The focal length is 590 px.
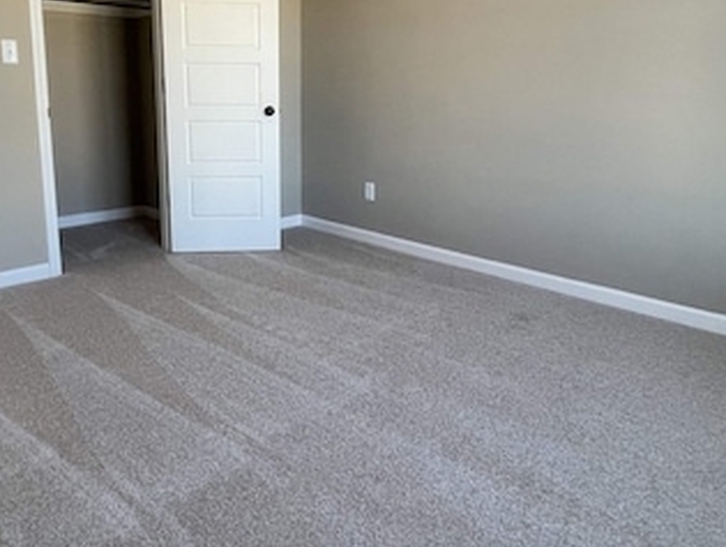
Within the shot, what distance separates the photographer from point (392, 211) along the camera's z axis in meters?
4.08

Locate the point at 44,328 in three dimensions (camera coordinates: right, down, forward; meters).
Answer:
(-1.49, 0.24, 2.71)

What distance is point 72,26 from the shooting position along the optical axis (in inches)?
171

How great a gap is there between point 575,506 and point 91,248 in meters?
3.46

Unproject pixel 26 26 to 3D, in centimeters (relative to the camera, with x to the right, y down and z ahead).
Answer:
(-185, -136, 298)

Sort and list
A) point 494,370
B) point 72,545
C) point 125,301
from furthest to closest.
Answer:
point 125,301 > point 494,370 > point 72,545

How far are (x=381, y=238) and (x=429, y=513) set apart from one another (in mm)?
2652

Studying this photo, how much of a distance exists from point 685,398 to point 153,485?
1.88 m

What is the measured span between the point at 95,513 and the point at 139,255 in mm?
2523

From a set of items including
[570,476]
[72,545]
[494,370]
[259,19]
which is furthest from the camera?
[259,19]

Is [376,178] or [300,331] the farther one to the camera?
[376,178]

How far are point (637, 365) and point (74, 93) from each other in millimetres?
4363

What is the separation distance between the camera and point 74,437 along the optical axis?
1928mm

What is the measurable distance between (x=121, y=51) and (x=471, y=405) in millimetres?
4187

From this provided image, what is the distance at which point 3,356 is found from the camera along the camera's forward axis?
2.44m

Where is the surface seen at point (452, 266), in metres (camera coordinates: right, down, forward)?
(0.55, -0.07, 3.79)

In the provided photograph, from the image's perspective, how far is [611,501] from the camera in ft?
5.82

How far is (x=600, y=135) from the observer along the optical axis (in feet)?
9.94

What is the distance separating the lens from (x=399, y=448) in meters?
1.96

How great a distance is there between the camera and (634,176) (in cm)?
298

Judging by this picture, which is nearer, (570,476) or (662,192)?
(570,476)

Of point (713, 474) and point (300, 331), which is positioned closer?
point (713, 474)

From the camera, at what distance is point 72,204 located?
466 cm
